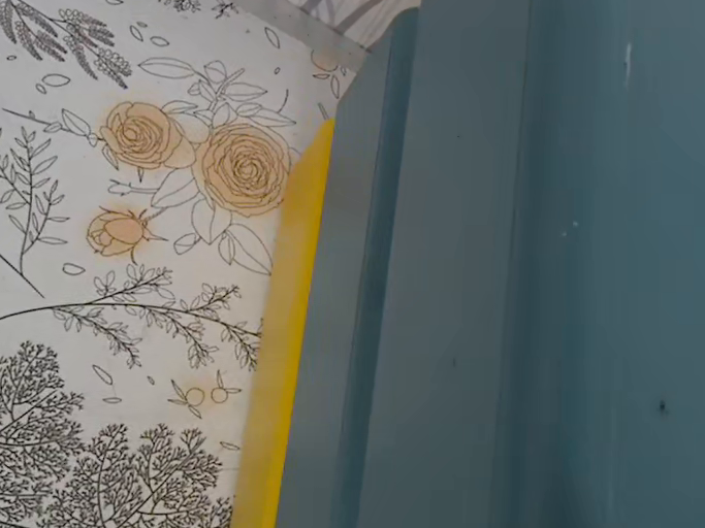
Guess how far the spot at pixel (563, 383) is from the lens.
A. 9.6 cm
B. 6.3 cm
A
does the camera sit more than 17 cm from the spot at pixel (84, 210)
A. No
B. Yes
B
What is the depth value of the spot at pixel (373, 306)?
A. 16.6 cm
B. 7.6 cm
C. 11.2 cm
A
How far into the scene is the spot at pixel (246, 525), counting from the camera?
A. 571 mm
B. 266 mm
B
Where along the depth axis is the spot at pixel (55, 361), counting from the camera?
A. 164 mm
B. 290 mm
B
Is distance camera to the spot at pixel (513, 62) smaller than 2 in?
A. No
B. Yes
A
